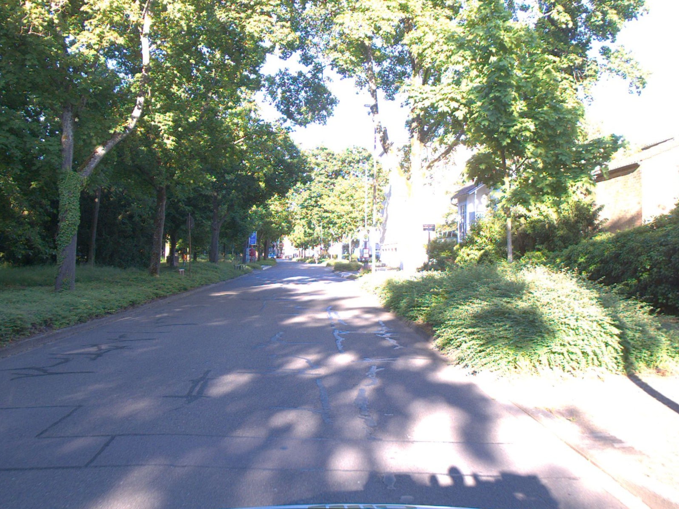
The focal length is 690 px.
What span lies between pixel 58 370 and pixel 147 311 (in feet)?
32.4

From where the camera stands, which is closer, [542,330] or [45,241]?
[542,330]

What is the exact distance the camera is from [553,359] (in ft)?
28.2

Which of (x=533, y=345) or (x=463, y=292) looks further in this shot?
(x=463, y=292)

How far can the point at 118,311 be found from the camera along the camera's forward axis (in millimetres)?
17605

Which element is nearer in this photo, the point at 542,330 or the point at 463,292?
the point at 542,330

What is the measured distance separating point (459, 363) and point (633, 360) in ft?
7.92

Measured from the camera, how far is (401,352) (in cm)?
1112

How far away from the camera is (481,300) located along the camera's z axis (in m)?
10.5

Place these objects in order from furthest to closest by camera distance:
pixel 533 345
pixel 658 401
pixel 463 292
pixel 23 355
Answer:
pixel 463 292 → pixel 23 355 → pixel 533 345 → pixel 658 401

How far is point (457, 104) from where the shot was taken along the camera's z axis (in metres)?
12.6

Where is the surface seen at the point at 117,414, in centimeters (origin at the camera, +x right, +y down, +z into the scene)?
(-216, 148, 663)

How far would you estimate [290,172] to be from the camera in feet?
147

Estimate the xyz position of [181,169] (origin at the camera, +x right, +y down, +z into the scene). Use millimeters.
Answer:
(-6910, -3532, 29906)

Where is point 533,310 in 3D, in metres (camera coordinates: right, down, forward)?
(2.62, 0.72, 9.31)

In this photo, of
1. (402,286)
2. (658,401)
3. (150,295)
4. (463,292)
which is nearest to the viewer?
(658,401)

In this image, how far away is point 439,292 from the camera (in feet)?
45.0

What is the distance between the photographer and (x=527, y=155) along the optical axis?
43.0 ft

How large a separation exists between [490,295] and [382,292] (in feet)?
37.5

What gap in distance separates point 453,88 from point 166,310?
33.5ft

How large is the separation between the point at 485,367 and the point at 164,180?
20.7 metres

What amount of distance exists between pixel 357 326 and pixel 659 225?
7503 mm

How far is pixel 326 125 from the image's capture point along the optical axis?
97.7ft
